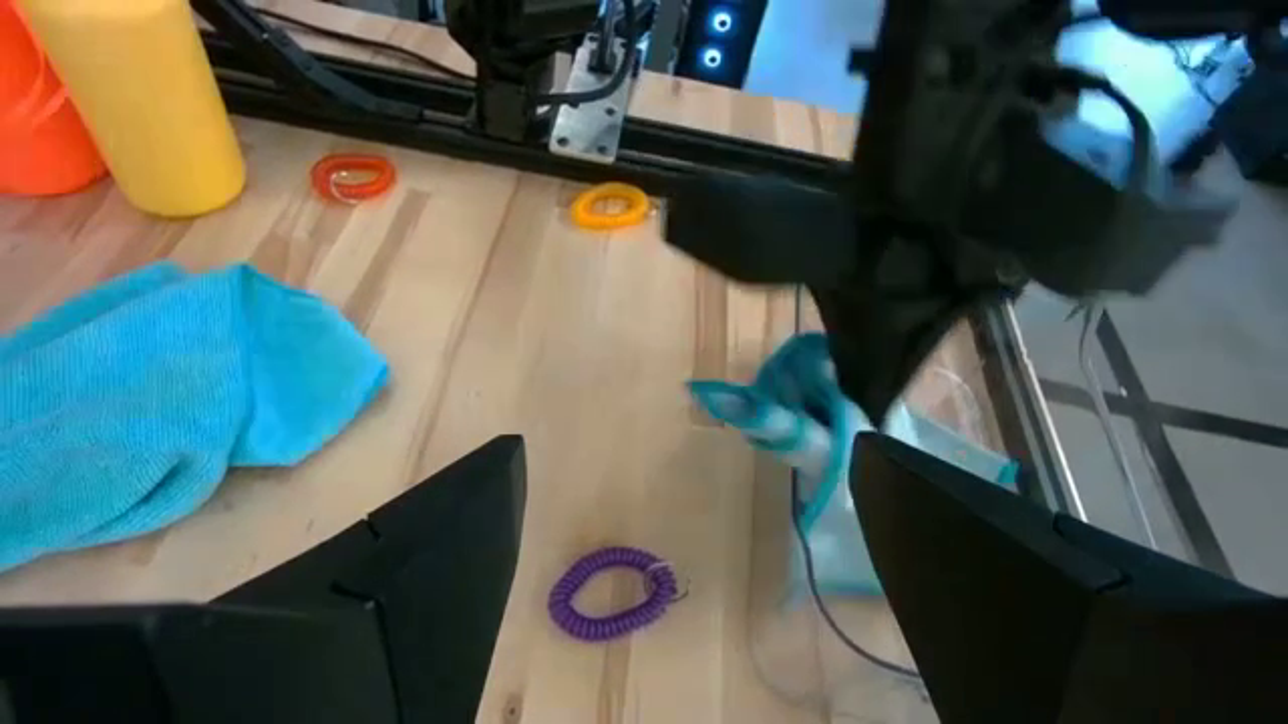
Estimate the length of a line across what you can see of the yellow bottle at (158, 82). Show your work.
True size ≈ 7.5 cm
Edge pixels: (86, 122), (206, 56)
Size in pixels = sqrt((206 - 86)^2 + (122 - 56)^2) = 137 px
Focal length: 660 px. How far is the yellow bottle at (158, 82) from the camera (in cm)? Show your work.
Depth = focal length * true size / size in pixels = 660 * 7.5 / 137 = 36.1 cm
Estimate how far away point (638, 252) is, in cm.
46.9
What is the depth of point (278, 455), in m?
0.32
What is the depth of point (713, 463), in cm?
37.0
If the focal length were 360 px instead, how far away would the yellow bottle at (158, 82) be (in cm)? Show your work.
Depth = focal length * true size / size in pixels = 360 * 7.5 / 137 = 19.7 cm
